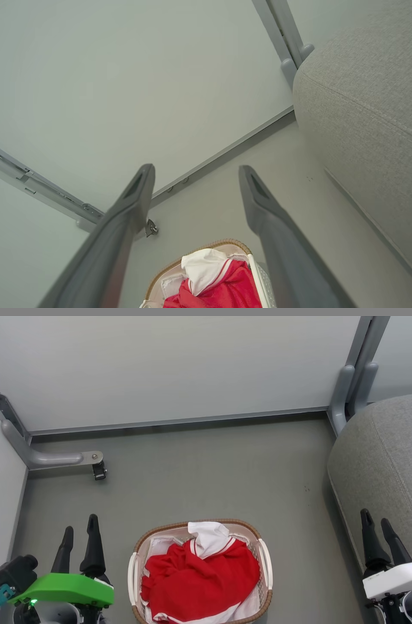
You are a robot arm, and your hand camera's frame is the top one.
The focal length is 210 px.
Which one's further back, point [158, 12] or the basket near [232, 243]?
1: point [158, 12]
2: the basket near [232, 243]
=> 1: point [158, 12]
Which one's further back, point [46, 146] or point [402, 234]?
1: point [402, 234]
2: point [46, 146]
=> 2: point [46, 146]
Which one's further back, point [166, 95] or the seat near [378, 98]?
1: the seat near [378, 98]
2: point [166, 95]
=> 2: point [166, 95]
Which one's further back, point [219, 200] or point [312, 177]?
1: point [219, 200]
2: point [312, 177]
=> 1: point [219, 200]
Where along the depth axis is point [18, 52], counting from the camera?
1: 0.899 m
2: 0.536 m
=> 2: 0.536 m
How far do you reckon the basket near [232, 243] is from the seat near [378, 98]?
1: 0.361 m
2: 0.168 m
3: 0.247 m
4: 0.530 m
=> 1: 0.361 m
